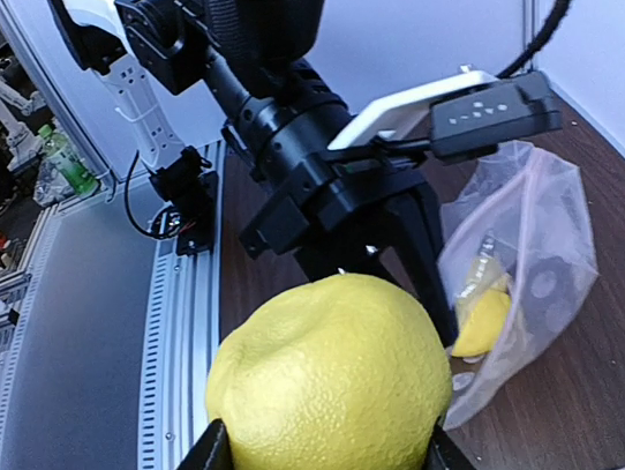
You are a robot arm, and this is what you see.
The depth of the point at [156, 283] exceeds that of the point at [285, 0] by 471 mm.
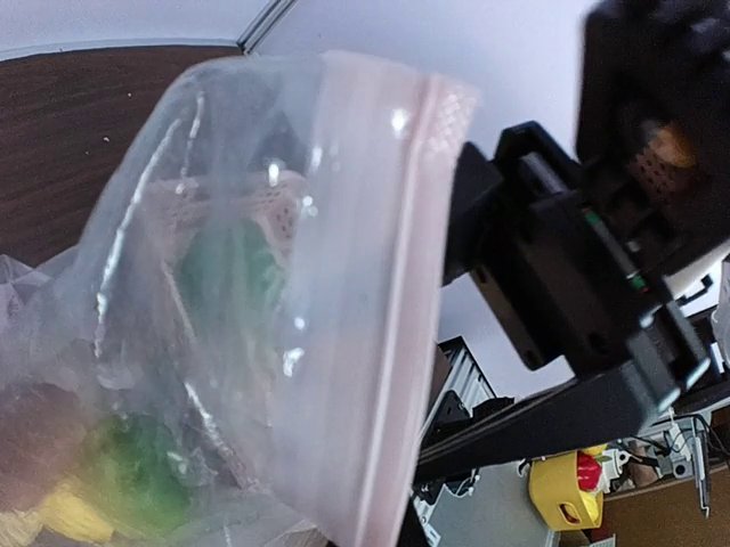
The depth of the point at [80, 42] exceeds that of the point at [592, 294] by 245 mm.
